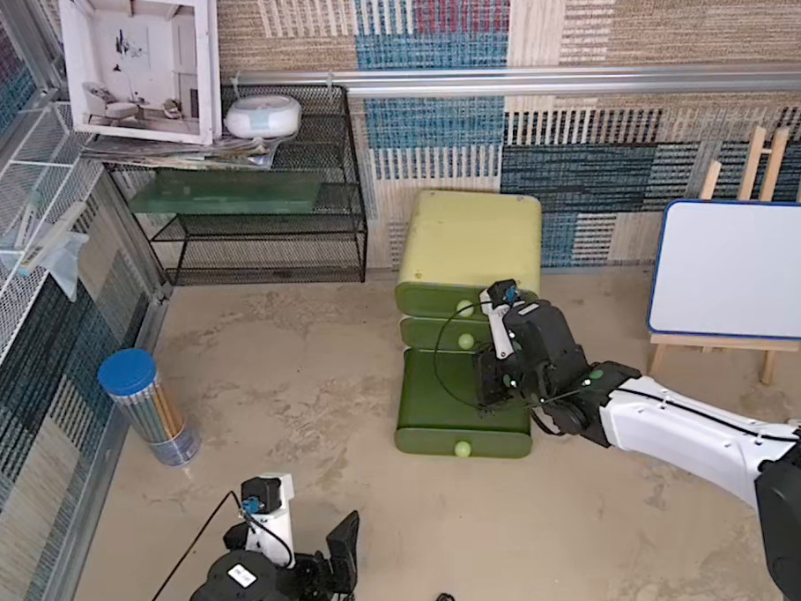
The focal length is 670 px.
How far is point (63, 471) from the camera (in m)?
0.966
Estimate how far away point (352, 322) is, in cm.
116.5
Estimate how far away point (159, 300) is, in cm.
124.5
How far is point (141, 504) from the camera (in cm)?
95.9
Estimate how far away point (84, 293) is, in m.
1.042
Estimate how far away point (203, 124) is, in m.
0.846
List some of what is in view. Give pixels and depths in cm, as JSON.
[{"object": "green tray on shelf", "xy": [169, 192], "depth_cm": 100.0}, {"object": "black wire mesh shelf", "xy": [263, 129], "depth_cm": 88.0}, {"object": "pencil cup blue lid", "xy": [129, 376], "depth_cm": 85.4}, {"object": "blue framed whiteboard", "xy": [723, 258], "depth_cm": 99.3}, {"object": "white oval box", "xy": [259, 116], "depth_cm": 87.6}]
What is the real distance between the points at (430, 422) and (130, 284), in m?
0.610
